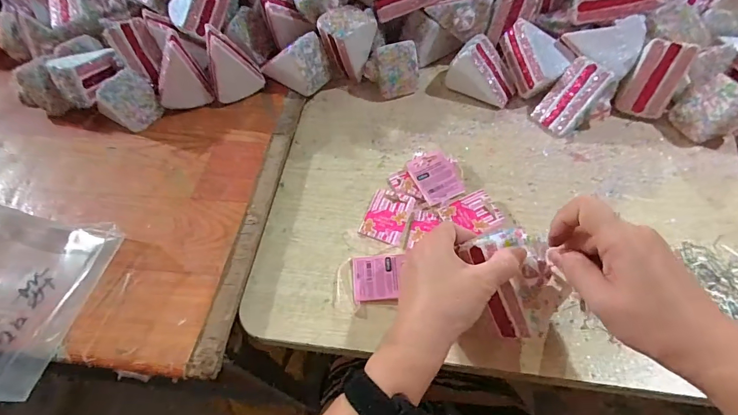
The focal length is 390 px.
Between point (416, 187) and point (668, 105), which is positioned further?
point (668, 105)

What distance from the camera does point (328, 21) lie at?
483 mm

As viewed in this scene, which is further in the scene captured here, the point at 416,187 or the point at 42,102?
the point at 42,102

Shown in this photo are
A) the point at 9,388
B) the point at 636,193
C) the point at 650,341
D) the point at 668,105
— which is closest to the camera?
the point at 650,341

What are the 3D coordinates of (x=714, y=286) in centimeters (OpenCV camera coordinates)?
(32.5, 7.5, 36.9)

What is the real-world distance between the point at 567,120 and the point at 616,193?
0.334 feet

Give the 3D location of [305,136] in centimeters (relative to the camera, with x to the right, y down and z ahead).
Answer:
(-8.2, -9.1, 49.5)

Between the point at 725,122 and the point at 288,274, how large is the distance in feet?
1.648

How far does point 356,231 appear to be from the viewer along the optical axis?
1.372 ft

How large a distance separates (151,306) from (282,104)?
0.289 m

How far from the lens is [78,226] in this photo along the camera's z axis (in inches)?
16.36

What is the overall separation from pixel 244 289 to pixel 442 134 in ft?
0.981

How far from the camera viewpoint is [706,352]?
22.4 centimetres

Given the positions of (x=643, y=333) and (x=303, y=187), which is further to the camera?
(x=303, y=187)

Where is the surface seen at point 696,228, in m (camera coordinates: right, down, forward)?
(0.338, 0.022, 0.405)

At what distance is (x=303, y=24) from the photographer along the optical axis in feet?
1.724

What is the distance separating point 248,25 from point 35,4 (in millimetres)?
378

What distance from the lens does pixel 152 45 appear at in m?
0.501

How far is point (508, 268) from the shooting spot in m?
0.301

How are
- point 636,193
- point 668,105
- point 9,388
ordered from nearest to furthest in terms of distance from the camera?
point 9,388, point 636,193, point 668,105

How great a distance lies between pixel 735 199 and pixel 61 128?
80.9 centimetres

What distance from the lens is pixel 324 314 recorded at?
1.218 ft

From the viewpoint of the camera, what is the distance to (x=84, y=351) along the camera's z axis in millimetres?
344
